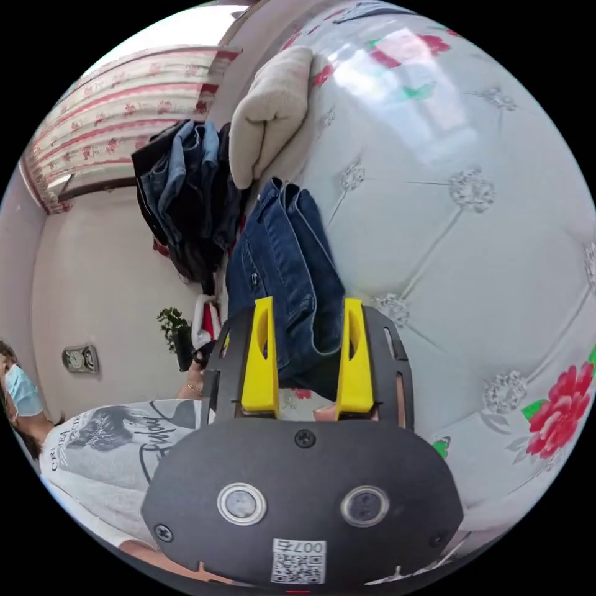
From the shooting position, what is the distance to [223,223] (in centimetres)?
58.0

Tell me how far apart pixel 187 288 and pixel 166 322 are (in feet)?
2.057

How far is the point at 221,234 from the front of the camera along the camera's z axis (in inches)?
25.29

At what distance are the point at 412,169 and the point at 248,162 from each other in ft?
1.237

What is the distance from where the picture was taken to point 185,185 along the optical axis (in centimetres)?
34.7

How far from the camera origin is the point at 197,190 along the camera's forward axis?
0.390m

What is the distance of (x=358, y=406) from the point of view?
0.191 ft

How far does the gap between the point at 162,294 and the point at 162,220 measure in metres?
1.615

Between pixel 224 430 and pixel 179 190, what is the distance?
0.538 metres

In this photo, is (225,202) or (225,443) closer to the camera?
(225,443)

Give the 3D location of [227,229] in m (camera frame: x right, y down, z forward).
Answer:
(-0.281, -0.289, 0.612)

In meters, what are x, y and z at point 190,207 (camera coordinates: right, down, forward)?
(-0.338, -0.299, 0.429)

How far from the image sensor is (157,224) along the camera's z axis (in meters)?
0.412

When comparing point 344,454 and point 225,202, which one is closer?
point 344,454

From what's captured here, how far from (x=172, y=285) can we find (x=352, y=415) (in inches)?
86.21

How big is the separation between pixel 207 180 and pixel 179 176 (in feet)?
0.362

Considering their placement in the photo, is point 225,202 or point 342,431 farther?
point 225,202

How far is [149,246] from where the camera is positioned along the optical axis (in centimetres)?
156.4

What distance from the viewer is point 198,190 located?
1.280ft

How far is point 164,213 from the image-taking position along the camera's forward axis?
0.381 metres

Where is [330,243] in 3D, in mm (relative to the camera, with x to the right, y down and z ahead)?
(39, -76, 208)
